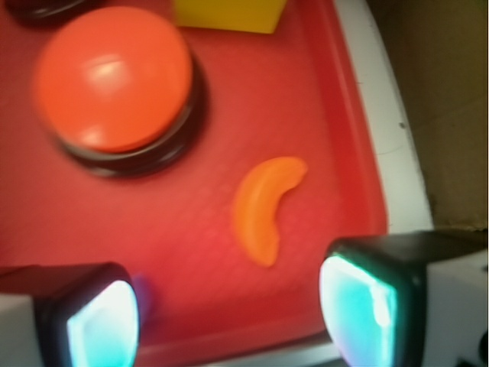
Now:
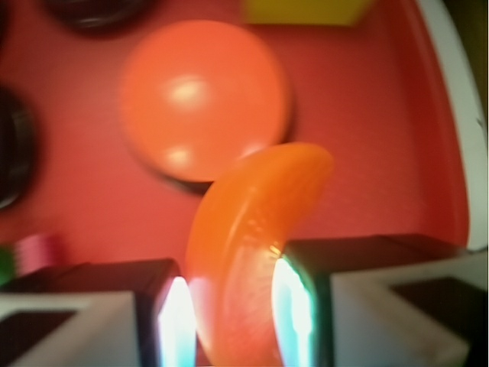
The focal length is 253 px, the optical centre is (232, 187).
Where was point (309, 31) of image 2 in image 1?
[232, 36]
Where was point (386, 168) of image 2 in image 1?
[303, 162]
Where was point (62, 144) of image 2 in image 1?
out of view
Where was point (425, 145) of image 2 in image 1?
[340, 142]
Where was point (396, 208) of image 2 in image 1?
[314, 202]
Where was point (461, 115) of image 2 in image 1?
[379, 117]
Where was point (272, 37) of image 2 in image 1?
[197, 38]
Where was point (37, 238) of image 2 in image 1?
out of view
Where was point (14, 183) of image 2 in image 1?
out of view
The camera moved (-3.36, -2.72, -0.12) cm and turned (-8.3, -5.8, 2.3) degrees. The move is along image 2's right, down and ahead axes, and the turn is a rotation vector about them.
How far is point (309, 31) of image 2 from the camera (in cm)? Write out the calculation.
Same point in image 1: (232, 36)
Lens distortion: too large to triangulate
Depth by eye ≈ 14.0 cm
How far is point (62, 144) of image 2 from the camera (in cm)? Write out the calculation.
Same point in image 1: out of view, so can't triangulate
Depth by eye ≈ 14.3 cm
